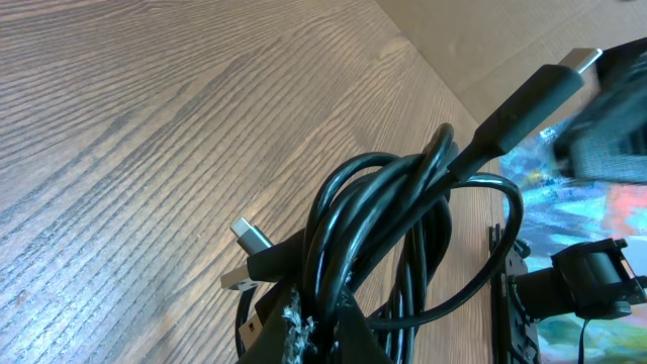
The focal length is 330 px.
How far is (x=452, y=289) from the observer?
43.7 centimetres

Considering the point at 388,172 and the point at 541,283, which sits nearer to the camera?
the point at 388,172

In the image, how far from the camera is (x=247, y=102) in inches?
13.74

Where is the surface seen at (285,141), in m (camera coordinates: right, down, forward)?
(-0.042, -0.045, 0.360)

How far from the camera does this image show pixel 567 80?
79mm

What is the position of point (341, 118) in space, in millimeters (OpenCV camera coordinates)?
(23, -88, 456)

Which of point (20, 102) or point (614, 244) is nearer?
point (20, 102)

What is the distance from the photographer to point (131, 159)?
9.43 inches

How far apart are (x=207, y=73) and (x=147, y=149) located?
0.387 feet

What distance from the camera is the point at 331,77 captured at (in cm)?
49.2

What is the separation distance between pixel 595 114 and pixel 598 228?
1.11 m

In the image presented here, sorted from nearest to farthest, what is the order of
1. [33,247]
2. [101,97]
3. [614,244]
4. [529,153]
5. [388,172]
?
[388,172]
[33,247]
[101,97]
[614,244]
[529,153]

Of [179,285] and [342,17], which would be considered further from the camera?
[342,17]

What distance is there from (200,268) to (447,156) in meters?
0.20

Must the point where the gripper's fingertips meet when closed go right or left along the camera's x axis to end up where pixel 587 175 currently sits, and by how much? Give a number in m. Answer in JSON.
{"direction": "right", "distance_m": 0.099}

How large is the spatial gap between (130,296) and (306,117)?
0.27 m

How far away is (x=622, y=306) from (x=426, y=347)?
0.778 ft

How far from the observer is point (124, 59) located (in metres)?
0.28

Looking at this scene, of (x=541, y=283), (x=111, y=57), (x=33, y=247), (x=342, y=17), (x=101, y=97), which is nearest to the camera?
(x=33, y=247)

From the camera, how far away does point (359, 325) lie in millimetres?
67

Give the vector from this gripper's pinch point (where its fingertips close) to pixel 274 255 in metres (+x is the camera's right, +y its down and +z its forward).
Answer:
(-0.015, -0.010, 0.010)

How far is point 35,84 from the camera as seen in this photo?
0.726ft

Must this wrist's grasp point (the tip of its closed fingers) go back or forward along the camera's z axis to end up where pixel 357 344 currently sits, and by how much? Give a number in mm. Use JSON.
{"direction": "back", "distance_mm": 35}

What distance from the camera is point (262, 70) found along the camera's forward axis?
0.39 metres

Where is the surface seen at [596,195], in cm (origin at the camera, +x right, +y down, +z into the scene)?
(77.4, 3.7, 92.2)

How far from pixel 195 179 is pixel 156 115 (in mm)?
63

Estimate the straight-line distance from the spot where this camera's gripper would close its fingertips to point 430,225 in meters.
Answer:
0.05
